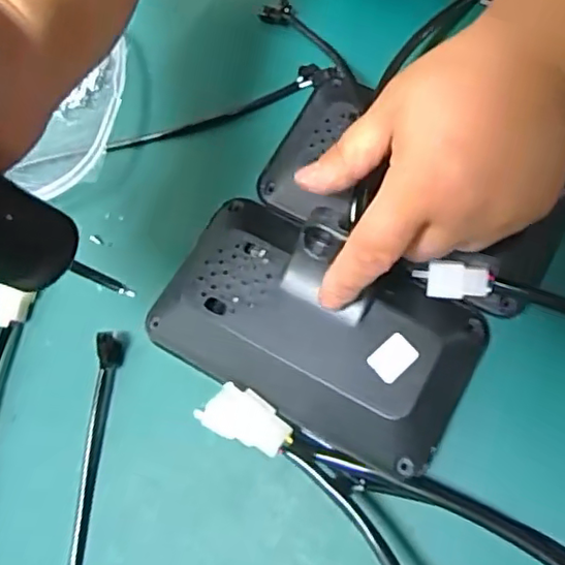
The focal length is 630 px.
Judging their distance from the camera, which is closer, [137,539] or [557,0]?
[557,0]

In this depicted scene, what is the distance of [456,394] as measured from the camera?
0.30 metres

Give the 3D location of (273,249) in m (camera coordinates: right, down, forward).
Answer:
(-0.004, -0.018, 0.326)

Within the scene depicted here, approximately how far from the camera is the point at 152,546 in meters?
0.33

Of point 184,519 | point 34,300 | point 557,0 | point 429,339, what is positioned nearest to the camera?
point 557,0

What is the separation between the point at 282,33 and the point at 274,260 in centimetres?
16.7

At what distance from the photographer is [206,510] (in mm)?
332

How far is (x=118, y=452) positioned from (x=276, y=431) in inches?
3.62

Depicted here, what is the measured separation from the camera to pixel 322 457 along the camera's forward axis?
31.3 centimetres

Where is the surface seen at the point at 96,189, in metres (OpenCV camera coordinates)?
(-0.107, -0.056, 0.383)

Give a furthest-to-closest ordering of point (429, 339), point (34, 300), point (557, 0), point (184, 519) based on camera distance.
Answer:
point (34, 300) > point (184, 519) > point (429, 339) > point (557, 0)

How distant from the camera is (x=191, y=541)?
1.084ft

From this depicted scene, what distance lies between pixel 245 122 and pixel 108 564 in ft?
0.80

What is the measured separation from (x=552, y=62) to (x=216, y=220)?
19.4cm

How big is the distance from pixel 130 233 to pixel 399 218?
0.601 feet

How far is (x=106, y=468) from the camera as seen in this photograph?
1.127 ft

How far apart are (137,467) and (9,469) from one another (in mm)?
64

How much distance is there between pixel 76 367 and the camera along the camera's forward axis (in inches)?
13.98

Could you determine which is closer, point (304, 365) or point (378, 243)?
point (378, 243)

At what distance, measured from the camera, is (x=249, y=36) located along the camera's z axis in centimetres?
40.6

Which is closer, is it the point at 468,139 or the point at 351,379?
the point at 468,139

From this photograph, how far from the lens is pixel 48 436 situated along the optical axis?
349 mm

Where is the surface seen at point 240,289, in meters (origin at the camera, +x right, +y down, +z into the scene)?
(-0.020, 0.003, 0.322)
